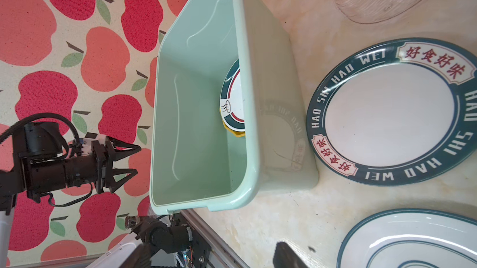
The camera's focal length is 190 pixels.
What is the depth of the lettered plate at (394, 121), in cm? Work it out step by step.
Physical size ≈ 17.7 cm
Edge pixels: (395, 40), (395, 185)
Size in the image = 185 - 40 = 145 px
Distance from the camera = focal length × physical size / size in the image = 190 × 17.7 / 145 = 23.2 cm
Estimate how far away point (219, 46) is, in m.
0.41
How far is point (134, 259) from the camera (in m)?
0.08
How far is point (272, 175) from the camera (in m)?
0.21
